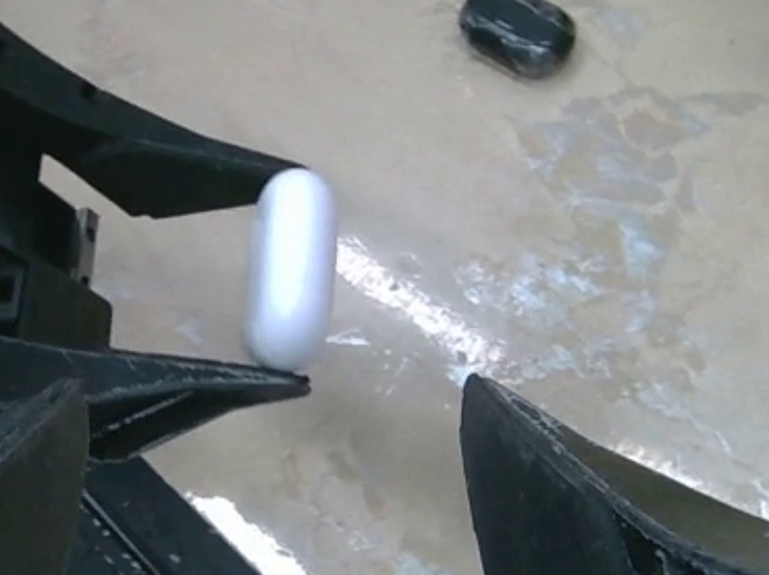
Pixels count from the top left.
sideways move needed to align with the case seen at (289, 268)? -> 0.5cm to the right
Depth of the case seen at (289, 268) from the viewer? -> 24.8cm
